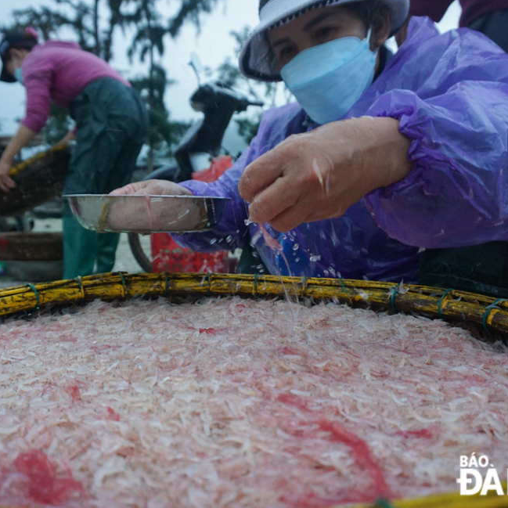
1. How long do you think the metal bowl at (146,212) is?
23.0 cm
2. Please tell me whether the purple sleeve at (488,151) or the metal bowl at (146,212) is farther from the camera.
the metal bowl
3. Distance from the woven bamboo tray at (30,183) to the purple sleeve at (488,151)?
179.0 cm
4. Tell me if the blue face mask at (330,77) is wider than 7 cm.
yes
